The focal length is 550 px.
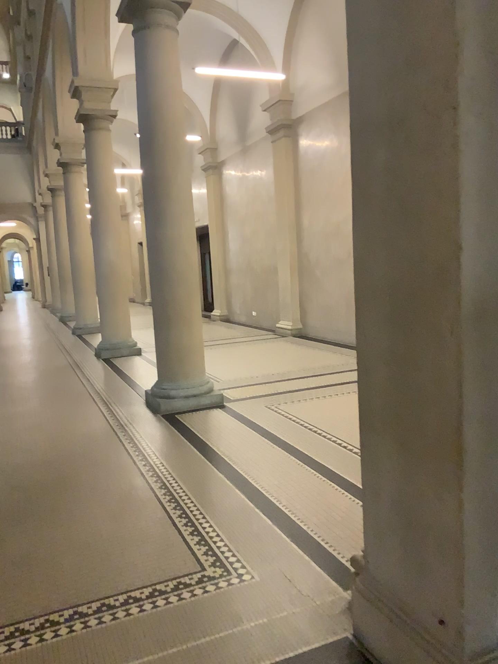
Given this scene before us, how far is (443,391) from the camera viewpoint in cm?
168

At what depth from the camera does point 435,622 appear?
5.96ft

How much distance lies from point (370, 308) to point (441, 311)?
0.37 metres

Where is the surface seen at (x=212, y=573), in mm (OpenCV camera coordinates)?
(-175, 1238, 2748)

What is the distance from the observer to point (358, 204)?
2.00 m

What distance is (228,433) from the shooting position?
15.9 ft

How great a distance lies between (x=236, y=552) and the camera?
293 cm

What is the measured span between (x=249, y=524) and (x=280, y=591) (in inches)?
27.8

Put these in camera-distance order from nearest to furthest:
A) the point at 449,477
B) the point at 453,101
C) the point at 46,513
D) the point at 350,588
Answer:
the point at 453,101 → the point at 449,477 → the point at 350,588 → the point at 46,513

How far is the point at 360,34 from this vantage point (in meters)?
1.86

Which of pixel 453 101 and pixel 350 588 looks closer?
pixel 453 101

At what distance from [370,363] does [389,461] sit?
358 mm

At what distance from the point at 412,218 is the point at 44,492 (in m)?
3.26

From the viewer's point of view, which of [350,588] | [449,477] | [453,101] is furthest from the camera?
[350,588]

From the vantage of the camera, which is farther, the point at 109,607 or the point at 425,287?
the point at 109,607

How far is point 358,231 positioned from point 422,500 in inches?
37.7

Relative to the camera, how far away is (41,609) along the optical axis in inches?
99.4

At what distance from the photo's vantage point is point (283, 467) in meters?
4.07

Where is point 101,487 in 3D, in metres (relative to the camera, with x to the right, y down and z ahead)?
(-1.04, 1.15, 3.90)

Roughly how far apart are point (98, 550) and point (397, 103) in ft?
8.76

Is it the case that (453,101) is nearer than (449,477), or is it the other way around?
(453,101)

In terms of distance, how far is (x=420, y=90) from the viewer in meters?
1.64

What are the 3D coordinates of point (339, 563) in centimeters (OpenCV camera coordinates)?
(46, 120, 278)
